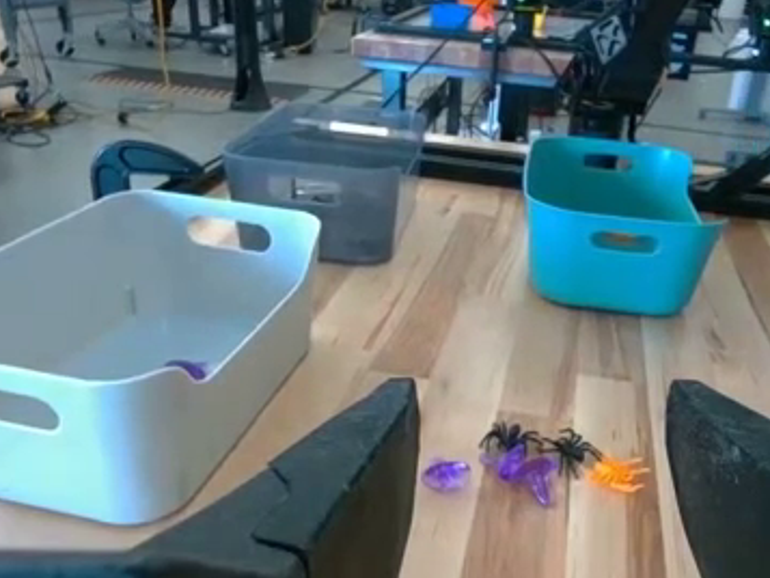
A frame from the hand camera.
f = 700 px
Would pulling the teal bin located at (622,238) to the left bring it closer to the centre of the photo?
Yes.

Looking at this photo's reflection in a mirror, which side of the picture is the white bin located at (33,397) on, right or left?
Right.

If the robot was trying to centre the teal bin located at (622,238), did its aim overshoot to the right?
No.

